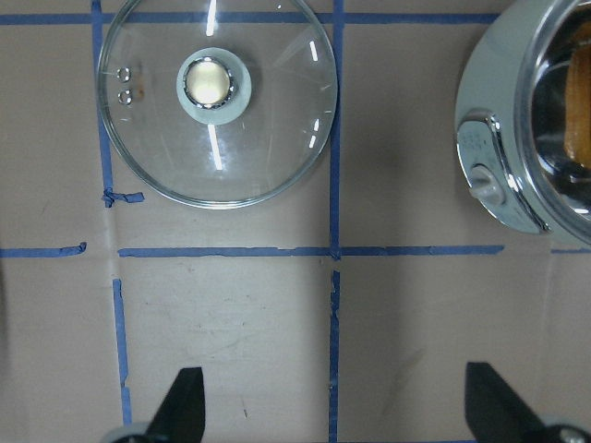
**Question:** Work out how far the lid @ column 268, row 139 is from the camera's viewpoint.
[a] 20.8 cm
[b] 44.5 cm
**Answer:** b

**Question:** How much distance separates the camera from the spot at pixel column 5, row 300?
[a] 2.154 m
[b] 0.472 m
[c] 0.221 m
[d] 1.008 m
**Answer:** b

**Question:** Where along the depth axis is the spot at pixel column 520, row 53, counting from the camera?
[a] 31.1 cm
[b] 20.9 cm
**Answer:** a

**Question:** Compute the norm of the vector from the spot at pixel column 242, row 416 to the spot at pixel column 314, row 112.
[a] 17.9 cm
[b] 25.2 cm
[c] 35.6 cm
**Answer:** c

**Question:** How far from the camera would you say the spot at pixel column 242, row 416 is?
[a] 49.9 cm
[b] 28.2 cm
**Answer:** a

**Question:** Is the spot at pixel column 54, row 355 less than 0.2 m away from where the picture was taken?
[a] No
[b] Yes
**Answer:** a

